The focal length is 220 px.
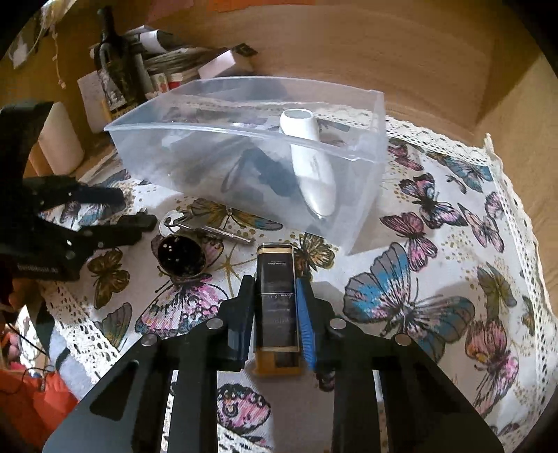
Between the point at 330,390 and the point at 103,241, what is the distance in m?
0.174

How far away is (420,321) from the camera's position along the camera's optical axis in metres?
0.104

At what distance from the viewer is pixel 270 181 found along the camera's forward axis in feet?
0.425

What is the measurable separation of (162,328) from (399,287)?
15.5cm

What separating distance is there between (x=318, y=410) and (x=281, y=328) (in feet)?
0.169

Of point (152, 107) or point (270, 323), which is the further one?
point (152, 107)

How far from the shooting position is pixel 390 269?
0.133 m

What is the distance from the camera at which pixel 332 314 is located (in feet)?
0.282

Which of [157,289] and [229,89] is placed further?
[229,89]

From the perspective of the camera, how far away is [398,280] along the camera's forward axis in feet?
0.416

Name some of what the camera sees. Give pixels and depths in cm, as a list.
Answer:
- dark box [276, 278]: 11.7 cm
- hazy bin [243, 153]: 12.0 cm

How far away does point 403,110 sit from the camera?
0.934 feet

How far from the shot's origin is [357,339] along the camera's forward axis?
0.068 m

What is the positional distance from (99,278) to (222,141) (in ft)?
0.481

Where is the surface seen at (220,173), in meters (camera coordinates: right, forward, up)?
(-0.037, 0.144, 0.041)

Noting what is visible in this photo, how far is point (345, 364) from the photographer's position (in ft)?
0.186

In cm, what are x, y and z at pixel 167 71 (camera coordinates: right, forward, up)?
(-18.1, 26.2, 27.6)

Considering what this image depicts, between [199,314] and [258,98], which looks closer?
[199,314]
